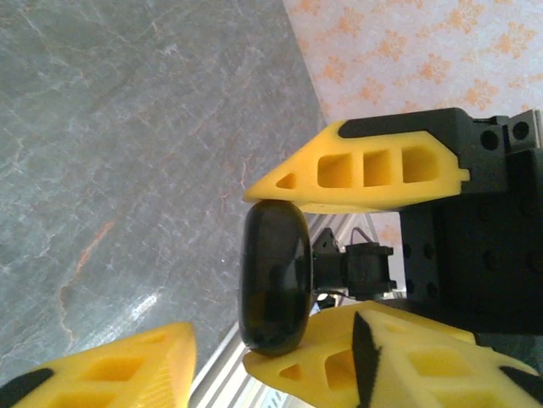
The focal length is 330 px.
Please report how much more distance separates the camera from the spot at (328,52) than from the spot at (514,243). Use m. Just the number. 0.60
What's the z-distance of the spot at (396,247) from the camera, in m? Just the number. 0.84
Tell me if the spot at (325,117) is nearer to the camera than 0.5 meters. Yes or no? no
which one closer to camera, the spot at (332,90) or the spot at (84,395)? spot at (84,395)
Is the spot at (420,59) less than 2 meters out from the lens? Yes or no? yes
